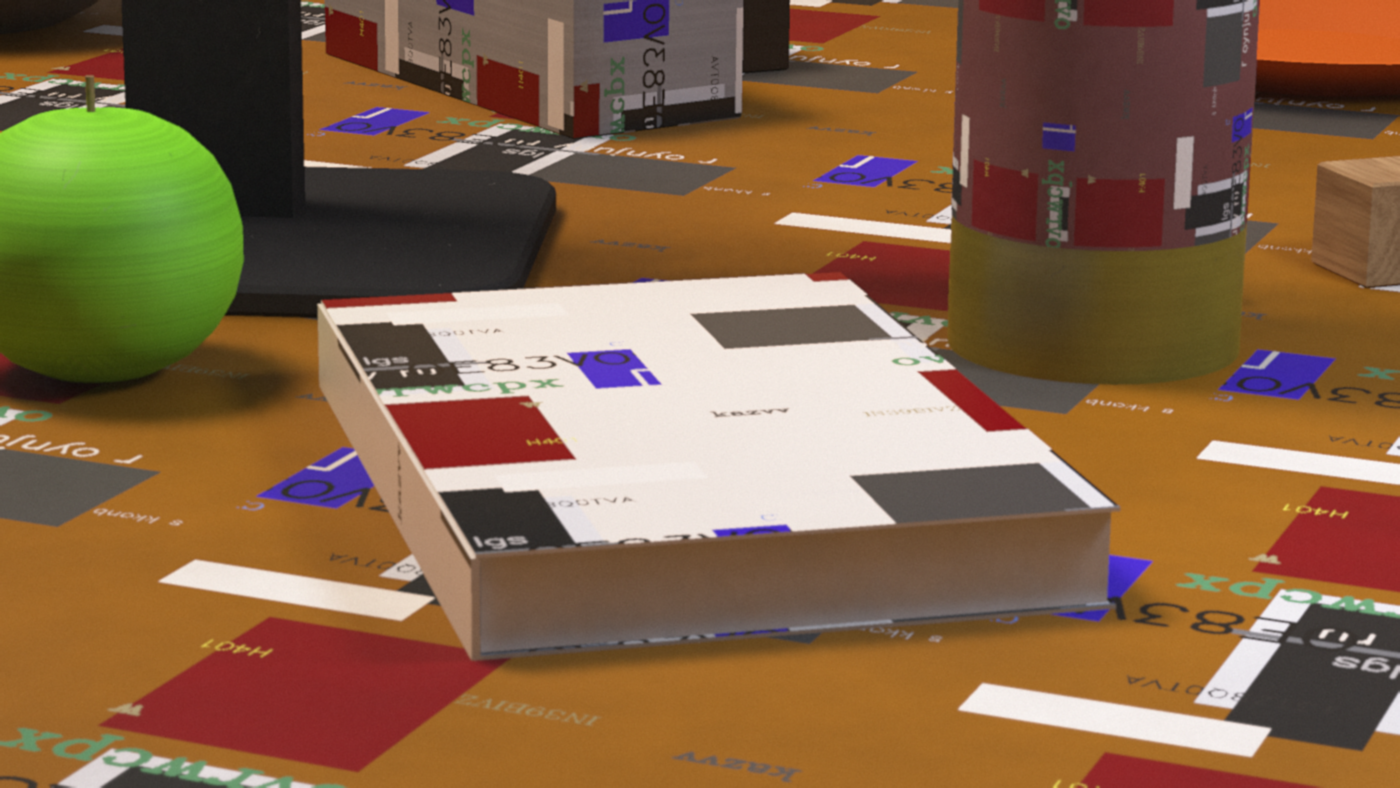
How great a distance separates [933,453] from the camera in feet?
2.823

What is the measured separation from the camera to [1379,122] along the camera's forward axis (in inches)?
54.06

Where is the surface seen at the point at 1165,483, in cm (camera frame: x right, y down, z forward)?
(12.3, 2.4, 92.3)

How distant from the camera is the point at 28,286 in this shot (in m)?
0.962

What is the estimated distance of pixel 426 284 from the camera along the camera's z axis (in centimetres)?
107.4

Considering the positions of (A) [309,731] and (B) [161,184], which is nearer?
(A) [309,731]

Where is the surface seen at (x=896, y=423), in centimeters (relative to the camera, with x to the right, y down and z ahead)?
(5.0, 0.7, 88.4)

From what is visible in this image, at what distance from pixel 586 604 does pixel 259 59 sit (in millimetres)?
398

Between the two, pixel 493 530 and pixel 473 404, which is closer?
pixel 493 530

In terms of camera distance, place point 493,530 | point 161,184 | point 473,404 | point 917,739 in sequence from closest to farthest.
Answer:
point 917,739 → point 493,530 → point 473,404 → point 161,184

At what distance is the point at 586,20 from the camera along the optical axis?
1314 mm

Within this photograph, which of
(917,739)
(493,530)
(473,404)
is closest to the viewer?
(917,739)

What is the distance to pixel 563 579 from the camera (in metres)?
0.793

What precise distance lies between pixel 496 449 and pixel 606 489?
42mm

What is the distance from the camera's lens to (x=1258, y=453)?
94.9 centimetres

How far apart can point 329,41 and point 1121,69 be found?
566mm

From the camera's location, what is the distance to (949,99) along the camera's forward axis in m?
1.407

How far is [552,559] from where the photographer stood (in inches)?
31.12

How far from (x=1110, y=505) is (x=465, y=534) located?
0.153 metres

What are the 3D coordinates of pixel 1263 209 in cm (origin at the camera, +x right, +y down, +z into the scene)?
(19.9, -6.5, 122.7)

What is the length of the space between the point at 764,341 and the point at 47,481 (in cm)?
19.8

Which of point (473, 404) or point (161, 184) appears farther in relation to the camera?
point (161, 184)

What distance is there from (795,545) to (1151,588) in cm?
9.6
